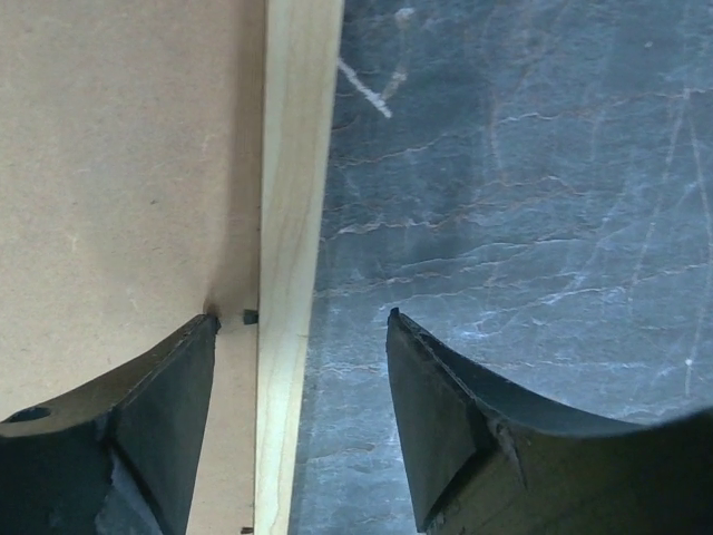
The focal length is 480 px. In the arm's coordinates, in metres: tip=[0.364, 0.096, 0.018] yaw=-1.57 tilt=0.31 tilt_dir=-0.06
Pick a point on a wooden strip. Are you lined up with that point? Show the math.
Wooden strip: pixel (302, 45)
Going straight down, the gripper lands at: (299, 323)
Offset right in the image ≈ 0.000 m
Offset up in the image ≈ 0.080 m
Image right, in the arm's axes = (cos(yaw), sin(yaw)) = (cos(-1.57), sin(-1.57)) = (0.001, -1.000)
Image up, in the arm's axes = (-sin(yaw), cos(yaw)) = (1.000, 0.001)
Move = offset right · image right + offset up · image up = 0.000 · (0.001, -1.000) + 0.080 · (1.000, 0.001) = (0.080, 0.000) m
Target = tip + move = (0.364, 0.096) + (0.080, 0.000) = (0.444, 0.096) m
Distance to move = √(0.080² + 0.000²) = 0.080 m
Lined up (within 0.02 m)? 0.080 ≥ 0.02, so no
